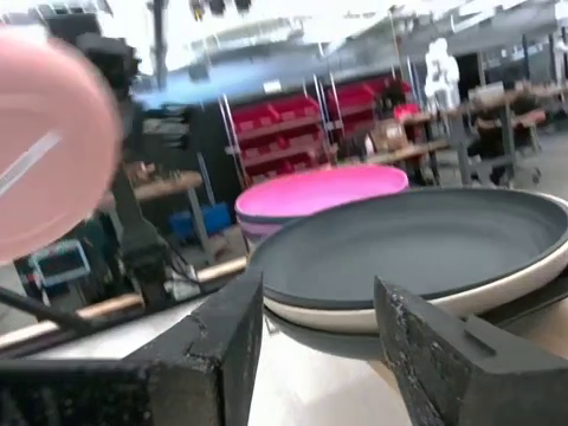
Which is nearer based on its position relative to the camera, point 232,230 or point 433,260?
point 433,260

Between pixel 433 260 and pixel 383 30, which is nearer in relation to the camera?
pixel 433 260

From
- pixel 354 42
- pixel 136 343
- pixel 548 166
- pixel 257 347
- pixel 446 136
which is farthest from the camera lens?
pixel 354 42

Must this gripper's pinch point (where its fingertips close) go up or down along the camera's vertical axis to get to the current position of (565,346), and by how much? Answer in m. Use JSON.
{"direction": "down", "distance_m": 0.041}

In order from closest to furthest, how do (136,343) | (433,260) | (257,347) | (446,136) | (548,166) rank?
(257,347)
(433,260)
(136,343)
(446,136)
(548,166)

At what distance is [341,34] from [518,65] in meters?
2.448

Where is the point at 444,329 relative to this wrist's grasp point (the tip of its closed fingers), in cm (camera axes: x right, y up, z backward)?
(2.1, -0.2, 4.0)

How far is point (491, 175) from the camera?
374.1 centimetres

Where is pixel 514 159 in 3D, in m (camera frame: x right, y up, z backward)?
(2.149, 0.503, -3.612)

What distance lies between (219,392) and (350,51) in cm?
534.5

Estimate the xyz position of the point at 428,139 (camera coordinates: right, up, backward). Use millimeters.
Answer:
(1402, 715, -3742)

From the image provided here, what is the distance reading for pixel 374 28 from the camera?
4.938 meters

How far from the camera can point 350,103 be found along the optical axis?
4.770 meters

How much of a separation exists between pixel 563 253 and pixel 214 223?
12.691 feet

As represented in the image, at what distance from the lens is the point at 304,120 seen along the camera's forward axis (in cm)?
447.2

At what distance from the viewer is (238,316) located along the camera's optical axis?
0.074 meters

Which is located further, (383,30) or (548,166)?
(383,30)

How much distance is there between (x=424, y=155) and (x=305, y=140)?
1340 mm

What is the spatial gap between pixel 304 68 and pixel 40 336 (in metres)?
4.643

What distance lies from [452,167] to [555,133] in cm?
296.2

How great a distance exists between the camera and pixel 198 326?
7.0 cm

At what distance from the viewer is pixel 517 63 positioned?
5.159 metres

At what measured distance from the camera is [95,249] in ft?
8.199

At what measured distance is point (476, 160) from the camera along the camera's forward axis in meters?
3.644

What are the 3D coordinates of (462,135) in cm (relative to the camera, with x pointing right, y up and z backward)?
(161.3, 70.2, -350.3)

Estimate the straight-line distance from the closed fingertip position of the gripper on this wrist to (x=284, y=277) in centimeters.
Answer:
18.0

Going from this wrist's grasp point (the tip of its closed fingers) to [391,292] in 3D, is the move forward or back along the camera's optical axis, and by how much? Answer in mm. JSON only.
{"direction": "back", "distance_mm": 19}
